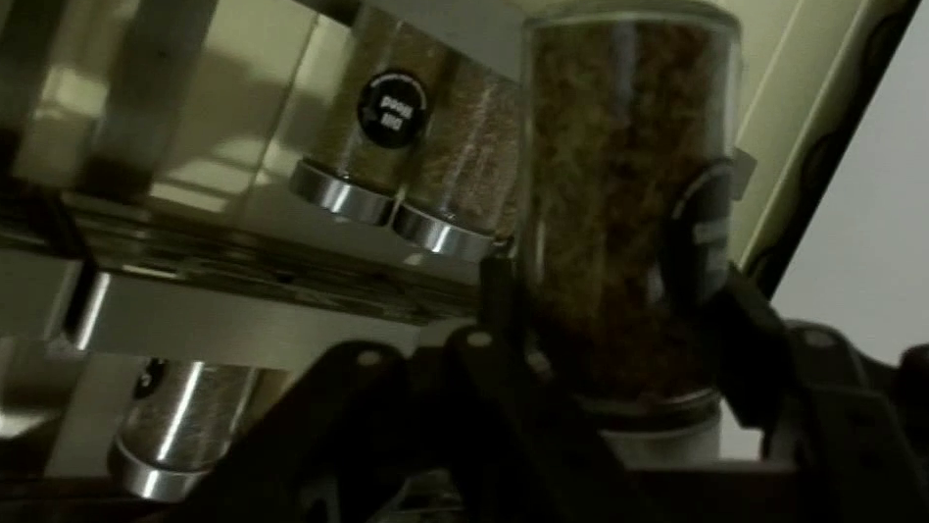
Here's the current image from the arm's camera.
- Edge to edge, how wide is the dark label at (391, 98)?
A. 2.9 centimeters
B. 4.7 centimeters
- A.
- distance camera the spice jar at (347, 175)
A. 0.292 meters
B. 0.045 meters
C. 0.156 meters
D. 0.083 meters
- A.
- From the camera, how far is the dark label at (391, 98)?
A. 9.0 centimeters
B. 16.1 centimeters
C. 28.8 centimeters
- C.
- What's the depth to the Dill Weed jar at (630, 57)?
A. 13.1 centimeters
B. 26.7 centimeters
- A.
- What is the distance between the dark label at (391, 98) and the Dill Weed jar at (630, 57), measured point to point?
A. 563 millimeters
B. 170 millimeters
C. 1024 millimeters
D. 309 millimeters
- B.
